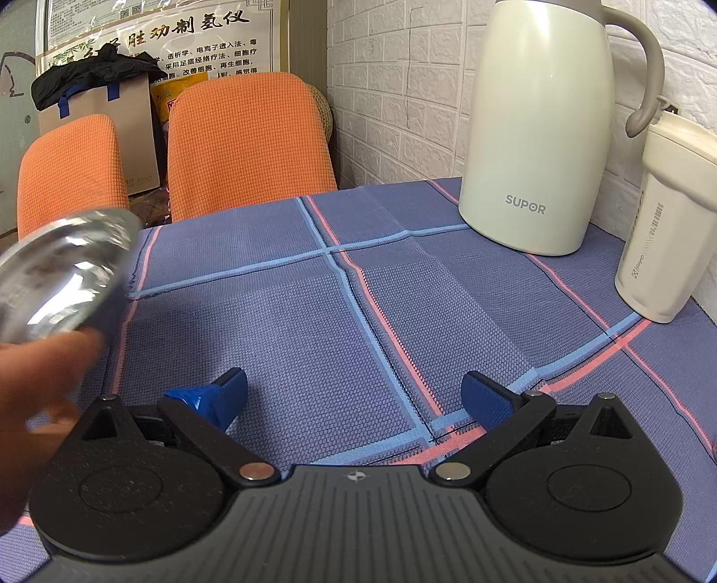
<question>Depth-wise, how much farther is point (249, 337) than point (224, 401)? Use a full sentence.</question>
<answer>Measured from the camera, point (249, 337) sits behind point (224, 401) by 2.8 in.</answer>
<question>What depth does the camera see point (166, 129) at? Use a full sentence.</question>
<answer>In camera coordinates, point (166, 129) has a depth of 32.5 in.</answer>
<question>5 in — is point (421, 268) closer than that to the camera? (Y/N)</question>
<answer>N</answer>
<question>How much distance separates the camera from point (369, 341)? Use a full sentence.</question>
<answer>Point (369, 341) appears at a camera distance of 6.8 in.</answer>
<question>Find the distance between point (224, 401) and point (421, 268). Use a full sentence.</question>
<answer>The segment joining point (224, 401) and point (421, 268) has a length of 6.3 in.</answer>
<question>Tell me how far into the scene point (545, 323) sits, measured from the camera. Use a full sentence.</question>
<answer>The depth at point (545, 323) is 7.1 in.</answer>
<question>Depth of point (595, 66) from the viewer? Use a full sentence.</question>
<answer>From where the picture was taken, point (595, 66) is about 6.2 in away.</answer>
